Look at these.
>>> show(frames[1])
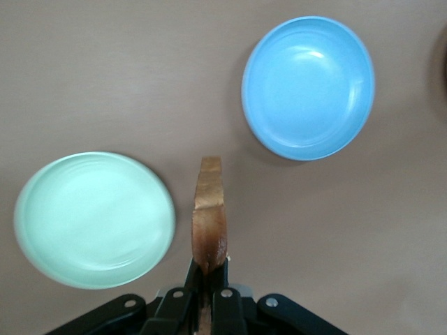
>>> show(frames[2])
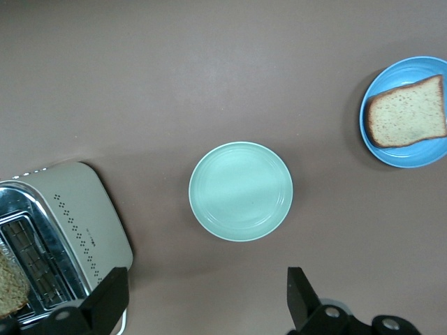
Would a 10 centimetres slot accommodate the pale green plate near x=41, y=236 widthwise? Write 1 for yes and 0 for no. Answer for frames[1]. 0
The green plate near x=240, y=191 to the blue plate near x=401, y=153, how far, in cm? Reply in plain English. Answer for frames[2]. ~31.4 centimetres
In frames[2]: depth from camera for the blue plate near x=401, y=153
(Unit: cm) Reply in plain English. The camera is 51.1 centimetres from the blue plate near x=401, y=153.
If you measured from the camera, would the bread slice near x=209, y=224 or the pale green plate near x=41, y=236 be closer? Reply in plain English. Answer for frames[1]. The bread slice is in front.
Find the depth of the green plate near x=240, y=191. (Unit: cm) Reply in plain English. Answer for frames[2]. It's about 53.2 centimetres away.
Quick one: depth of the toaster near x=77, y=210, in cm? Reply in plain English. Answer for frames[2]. The camera is 42.3 centimetres from the toaster near x=77, y=210.
